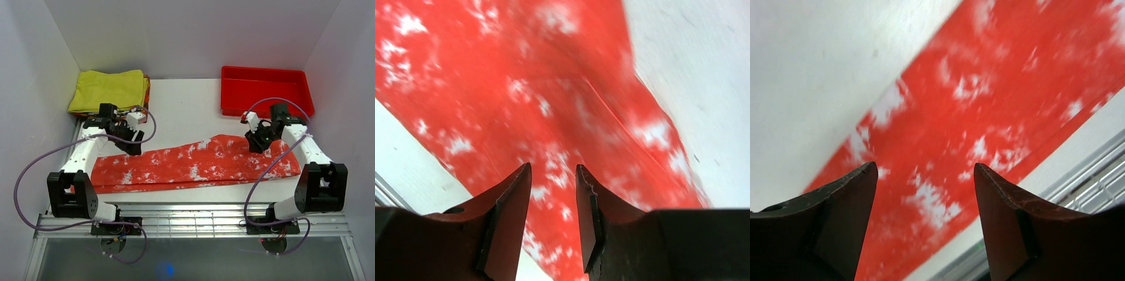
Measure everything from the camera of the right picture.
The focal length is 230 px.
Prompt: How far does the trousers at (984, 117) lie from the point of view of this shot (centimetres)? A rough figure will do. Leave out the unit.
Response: 25

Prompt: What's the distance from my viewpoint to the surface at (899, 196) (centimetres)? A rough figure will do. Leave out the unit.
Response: 27

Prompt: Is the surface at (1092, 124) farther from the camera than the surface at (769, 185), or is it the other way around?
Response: surface at (1092, 124)

